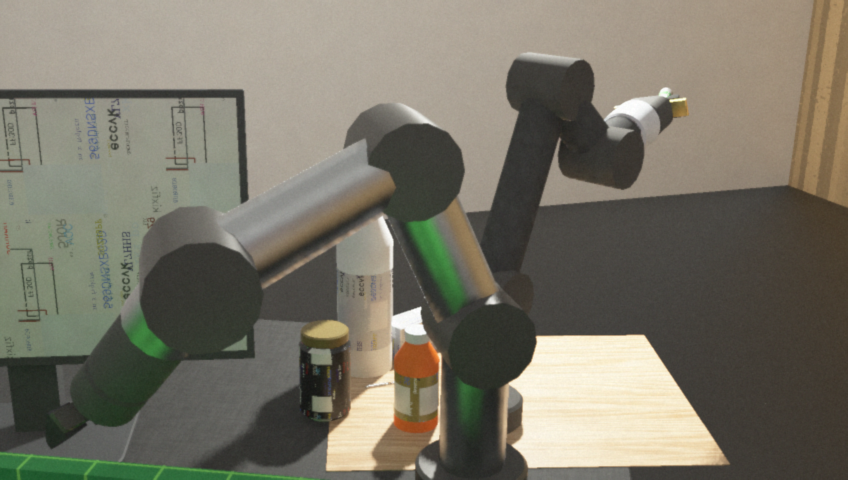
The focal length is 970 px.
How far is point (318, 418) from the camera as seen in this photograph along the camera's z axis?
1.21 metres

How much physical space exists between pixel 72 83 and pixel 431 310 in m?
3.10

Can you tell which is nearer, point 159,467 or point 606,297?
point 159,467

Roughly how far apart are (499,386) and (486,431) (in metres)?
0.06

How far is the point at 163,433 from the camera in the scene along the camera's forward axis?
118.8cm

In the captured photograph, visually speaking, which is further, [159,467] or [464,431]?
[464,431]

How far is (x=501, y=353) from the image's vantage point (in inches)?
38.56

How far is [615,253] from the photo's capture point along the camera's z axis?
3917mm

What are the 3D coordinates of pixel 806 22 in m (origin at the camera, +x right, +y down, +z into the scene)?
(1.858, -1.057, 4.730)

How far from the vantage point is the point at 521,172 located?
3.768 feet

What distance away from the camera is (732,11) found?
4.57 metres

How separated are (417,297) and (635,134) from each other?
228.9 cm

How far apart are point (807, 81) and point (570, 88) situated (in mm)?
4086

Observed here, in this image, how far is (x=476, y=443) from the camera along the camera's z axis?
102.3 centimetres

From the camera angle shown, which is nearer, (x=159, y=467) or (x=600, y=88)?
(x=159, y=467)

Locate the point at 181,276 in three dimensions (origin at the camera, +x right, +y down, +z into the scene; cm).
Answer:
(-18.8, 2.8, 75.4)

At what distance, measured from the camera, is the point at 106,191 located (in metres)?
1.08
